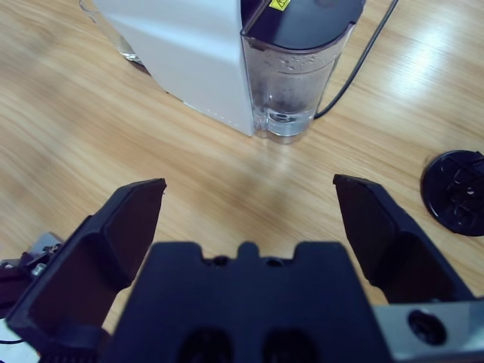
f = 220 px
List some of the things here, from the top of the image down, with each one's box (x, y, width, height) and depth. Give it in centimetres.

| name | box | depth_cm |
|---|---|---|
| white coffee machine | [94, 0, 271, 138] | 18.7 |
| black round plastic base | [420, 150, 64, 87] | 27.9 |

